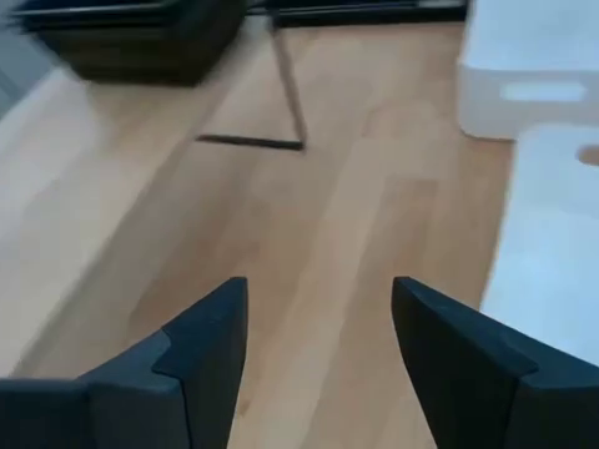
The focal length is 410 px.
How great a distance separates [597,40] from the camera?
34.2 cm

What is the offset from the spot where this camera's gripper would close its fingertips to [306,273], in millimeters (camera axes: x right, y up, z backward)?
(0, -23, -245)

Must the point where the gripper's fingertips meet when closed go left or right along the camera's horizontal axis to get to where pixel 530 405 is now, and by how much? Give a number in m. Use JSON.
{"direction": "right", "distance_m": 0.026}

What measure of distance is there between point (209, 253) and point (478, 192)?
0.258 m

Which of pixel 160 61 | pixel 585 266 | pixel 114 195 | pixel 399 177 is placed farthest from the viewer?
pixel 399 177

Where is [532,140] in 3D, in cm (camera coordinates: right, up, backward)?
(17.1, 6.2, -30.2)

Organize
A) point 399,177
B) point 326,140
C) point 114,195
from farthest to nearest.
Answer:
point 326,140 > point 399,177 > point 114,195

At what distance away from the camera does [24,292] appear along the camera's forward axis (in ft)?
0.675

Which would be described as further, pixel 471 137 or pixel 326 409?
pixel 471 137

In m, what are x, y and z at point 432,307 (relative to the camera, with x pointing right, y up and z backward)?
(0.028, -0.017, -0.086)

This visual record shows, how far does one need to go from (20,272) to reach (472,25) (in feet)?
1.408

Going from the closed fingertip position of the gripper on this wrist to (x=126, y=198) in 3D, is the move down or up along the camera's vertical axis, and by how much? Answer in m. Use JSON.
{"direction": "up", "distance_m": 0.035}

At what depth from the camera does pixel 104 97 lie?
0.315 metres

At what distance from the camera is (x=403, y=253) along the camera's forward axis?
1.141 feet

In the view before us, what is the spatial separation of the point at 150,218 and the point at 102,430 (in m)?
0.427

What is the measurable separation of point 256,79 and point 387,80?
18.3cm

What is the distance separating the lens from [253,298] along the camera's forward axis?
1.150 ft

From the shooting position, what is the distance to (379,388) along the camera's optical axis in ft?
0.935

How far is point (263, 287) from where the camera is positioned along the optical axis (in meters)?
0.356

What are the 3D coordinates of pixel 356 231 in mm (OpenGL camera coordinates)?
(51, -6, -372)

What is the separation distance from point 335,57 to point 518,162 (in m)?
0.325

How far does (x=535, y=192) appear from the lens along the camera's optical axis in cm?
33.7

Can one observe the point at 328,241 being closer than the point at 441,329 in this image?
No

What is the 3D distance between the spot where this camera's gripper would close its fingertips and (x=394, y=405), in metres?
0.205

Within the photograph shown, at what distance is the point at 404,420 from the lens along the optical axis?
10.60 inches

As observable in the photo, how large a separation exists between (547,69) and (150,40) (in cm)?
30.5
